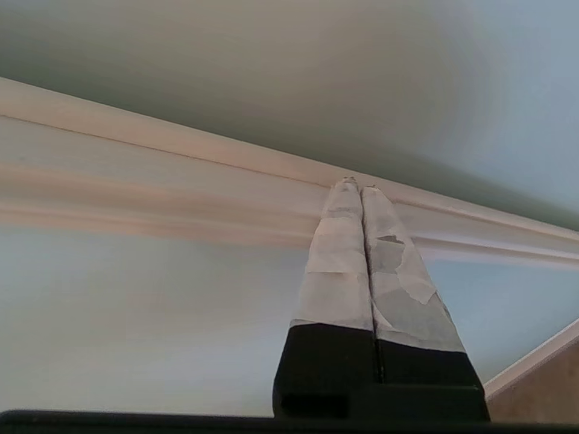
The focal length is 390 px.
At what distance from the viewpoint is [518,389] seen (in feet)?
2.00

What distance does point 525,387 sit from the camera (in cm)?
60.3

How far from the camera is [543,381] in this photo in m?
0.58

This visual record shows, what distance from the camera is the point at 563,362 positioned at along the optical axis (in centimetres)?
56.7
